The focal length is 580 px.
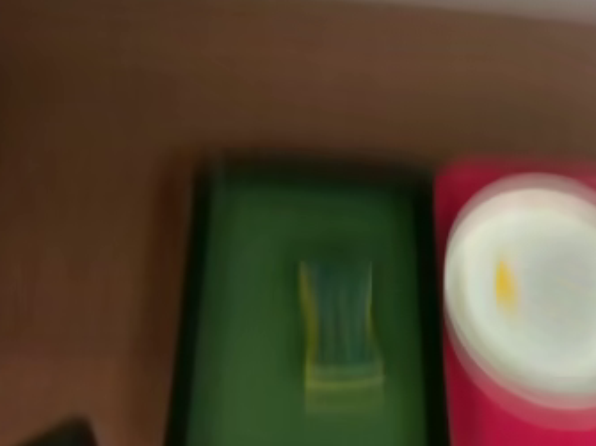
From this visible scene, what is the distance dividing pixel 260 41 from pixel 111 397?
1.162 feet

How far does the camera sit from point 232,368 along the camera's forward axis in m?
0.43

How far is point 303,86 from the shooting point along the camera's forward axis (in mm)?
562

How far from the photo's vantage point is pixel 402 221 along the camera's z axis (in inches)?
19.36

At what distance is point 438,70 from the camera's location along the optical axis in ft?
1.89

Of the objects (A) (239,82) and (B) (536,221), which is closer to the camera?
(B) (536,221)

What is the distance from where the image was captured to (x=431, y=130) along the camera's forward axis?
542 millimetres

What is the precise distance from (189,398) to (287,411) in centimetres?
7.0

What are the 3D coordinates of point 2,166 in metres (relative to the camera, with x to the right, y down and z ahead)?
(-0.237, -0.046, 0.513)

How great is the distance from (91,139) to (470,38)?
385 millimetres

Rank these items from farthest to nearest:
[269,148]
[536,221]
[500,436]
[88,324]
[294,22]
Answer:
[294,22] → [269,148] → [536,221] → [88,324] → [500,436]

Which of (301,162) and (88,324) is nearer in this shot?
(88,324)

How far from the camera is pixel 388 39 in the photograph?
0.59m

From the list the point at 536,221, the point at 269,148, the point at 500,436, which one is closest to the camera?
the point at 500,436

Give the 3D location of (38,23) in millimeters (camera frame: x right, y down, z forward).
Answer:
(-238, -186, 586)

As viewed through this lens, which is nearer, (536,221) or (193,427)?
(193,427)

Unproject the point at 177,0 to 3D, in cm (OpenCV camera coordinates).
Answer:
(-11.7, -22.1, 60.7)

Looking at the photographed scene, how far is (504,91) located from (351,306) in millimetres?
283

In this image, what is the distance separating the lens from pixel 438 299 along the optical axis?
454mm

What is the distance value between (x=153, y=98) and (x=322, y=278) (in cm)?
23.0

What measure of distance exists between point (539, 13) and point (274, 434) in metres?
0.53

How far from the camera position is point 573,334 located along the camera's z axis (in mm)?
445

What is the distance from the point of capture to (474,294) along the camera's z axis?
0.46m
